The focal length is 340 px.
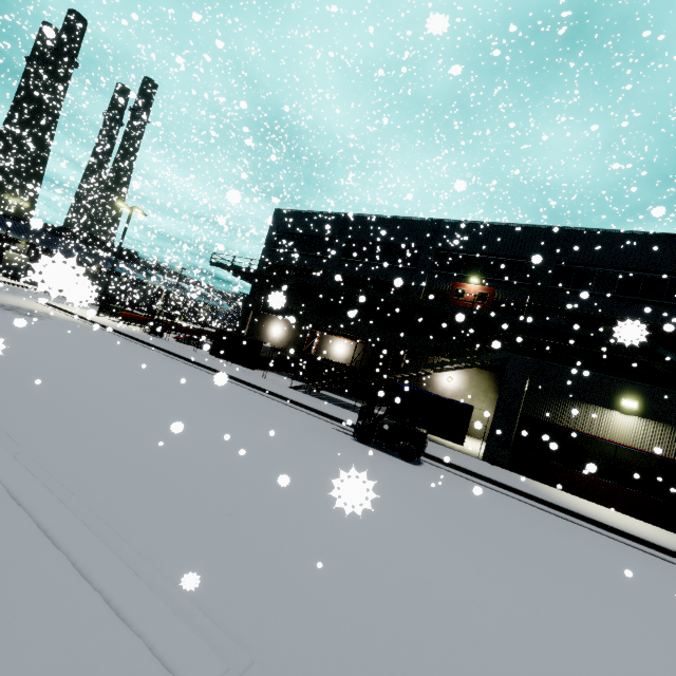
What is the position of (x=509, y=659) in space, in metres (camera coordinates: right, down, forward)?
(2.10, 3.93, 4.13)

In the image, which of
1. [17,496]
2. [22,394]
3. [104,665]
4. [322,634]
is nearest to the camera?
[104,665]

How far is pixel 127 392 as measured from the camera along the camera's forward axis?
417 inches

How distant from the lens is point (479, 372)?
76.5ft

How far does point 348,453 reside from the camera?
1091 cm

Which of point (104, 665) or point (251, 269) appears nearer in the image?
point (104, 665)

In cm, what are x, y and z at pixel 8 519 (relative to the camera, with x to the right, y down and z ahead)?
(-359, 198, 369)

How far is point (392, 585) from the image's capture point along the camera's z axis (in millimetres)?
4906

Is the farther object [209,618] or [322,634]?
[322,634]

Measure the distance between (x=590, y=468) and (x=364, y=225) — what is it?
88.5 feet

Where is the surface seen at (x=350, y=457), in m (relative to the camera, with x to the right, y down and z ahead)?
(0.38, 3.73, 10.52)

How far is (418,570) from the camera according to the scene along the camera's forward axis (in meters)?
5.48

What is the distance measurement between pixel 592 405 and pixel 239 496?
14.4 metres

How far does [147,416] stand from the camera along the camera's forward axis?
8945 millimetres

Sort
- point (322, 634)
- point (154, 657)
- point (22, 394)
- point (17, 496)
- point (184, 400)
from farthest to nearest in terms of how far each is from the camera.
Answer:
1. point (184, 400)
2. point (22, 394)
3. point (17, 496)
4. point (322, 634)
5. point (154, 657)

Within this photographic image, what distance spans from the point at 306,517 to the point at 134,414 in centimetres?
559

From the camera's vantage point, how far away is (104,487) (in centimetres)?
526

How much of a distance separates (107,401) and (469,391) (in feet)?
69.0

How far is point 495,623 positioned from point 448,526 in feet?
9.28

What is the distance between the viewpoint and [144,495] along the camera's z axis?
5340 millimetres

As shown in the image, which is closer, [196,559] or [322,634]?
[322,634]

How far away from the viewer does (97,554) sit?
3.52m

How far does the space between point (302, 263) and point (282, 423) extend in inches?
856
